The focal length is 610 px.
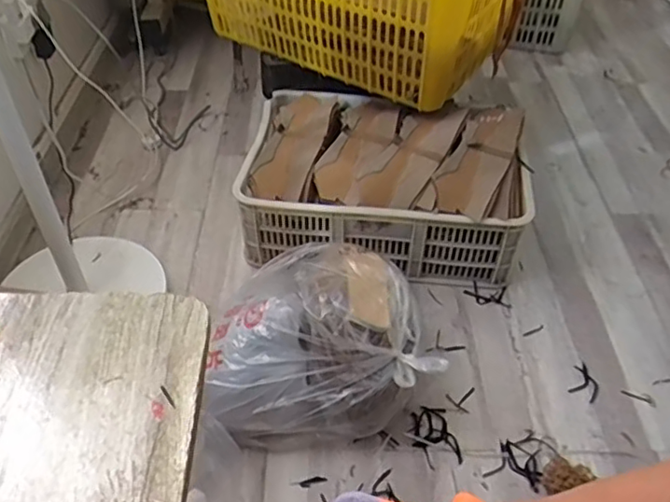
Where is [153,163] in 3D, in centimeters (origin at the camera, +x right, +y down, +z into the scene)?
(-50.7, -24.4, 171.1)

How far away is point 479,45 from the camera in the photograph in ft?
4.334

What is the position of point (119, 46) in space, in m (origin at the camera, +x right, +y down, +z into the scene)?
(-0.792, -0.754, 2.254)

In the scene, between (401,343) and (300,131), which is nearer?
(401,343)

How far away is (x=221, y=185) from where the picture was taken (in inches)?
63.18

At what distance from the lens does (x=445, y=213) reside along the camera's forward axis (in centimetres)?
122.8

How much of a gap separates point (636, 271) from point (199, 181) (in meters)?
1.111

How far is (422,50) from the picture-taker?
4.126ft

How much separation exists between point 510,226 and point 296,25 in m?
0.679

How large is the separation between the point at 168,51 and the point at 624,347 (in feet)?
5.828

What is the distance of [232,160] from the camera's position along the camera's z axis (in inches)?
66.29

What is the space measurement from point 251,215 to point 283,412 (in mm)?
458

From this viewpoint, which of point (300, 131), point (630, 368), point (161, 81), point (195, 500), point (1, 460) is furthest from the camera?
point (161, 81)

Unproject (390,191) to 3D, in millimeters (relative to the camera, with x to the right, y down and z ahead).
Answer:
(115, -122, 1263)

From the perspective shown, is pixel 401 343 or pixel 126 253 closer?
pixel 401 343

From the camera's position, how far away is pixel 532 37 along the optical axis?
204.8 centimetres

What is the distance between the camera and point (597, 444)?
3.602ft

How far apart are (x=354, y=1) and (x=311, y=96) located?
0.306m

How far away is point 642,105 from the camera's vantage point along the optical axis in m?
1.777

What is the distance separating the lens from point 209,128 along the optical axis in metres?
1.844

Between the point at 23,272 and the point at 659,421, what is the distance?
125.4 centimetres

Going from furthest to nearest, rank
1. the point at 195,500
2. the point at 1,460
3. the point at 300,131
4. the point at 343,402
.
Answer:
the point at 300,131
the point at 343,402
the point at 195,500
the point at 1,460

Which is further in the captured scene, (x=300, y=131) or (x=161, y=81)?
(x=161, y=81)
